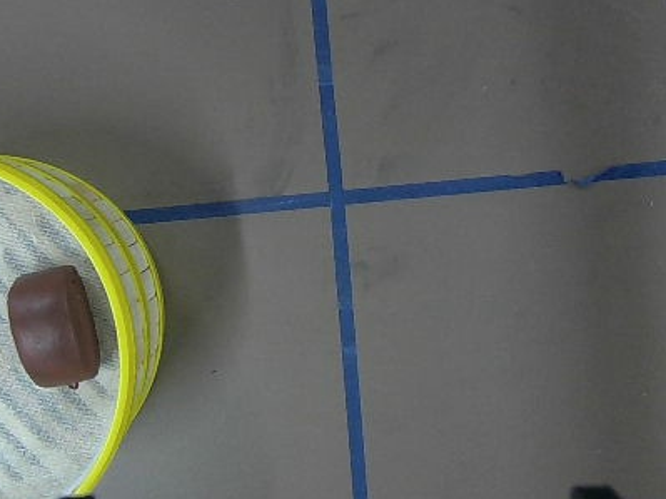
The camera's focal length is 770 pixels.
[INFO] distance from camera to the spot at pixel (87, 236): 0.391 meters
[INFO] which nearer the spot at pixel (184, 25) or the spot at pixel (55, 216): the spot at pixel (55, 216)
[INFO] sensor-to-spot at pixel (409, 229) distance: 0.526 meters
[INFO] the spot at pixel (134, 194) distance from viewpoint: 0.508 meters
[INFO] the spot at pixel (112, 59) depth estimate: 0.499 meters
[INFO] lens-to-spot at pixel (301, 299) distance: 0.524 meters
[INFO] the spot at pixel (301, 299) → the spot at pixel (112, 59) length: 0.204 meters
